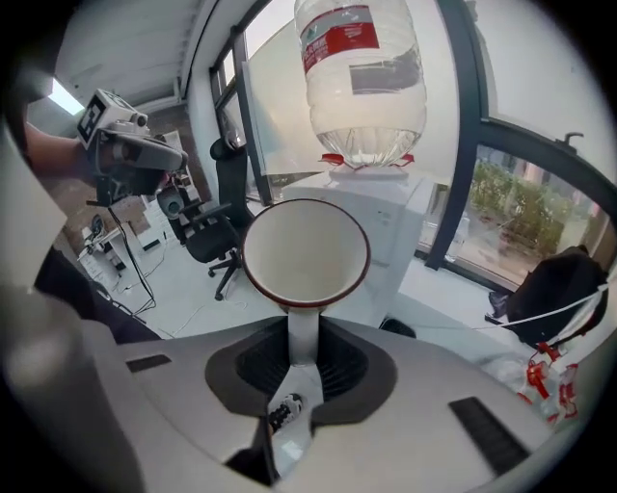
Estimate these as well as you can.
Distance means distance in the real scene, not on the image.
**Please determine how far apart the point at (397, 208) and the point at (405, 148) are.**
Around 14.9 cm.

**Please determine how far apart the point at (287, 116) and the point at (322, 177) are.**
Around 109.2 cm.

**Please determine how far apart the point at (281, 378) and the point at (360, 333) are.**
Around 6.7 cm.

